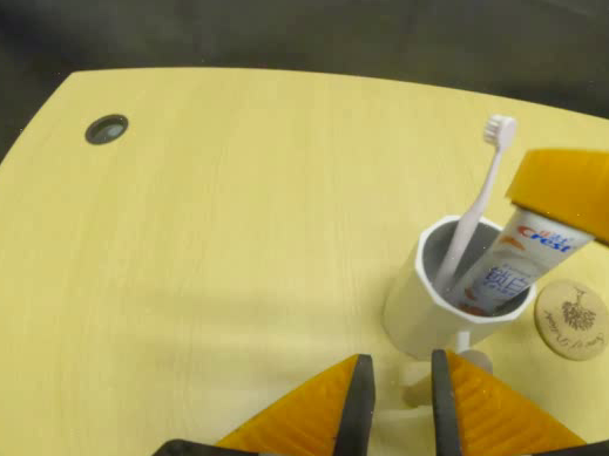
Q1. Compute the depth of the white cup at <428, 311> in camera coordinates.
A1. 0.219 meters

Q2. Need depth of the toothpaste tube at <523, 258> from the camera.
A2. 0.166 meters

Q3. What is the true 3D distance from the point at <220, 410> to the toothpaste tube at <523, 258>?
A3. 0.242 meters

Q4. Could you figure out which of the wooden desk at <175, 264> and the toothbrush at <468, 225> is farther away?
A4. the wooden desk

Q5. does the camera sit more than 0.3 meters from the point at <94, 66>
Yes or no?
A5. yes

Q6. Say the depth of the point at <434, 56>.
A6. 0.567 meters

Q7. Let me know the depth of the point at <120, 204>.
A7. 0.367 meters

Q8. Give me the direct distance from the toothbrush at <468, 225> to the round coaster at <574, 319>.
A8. 0.221 meters

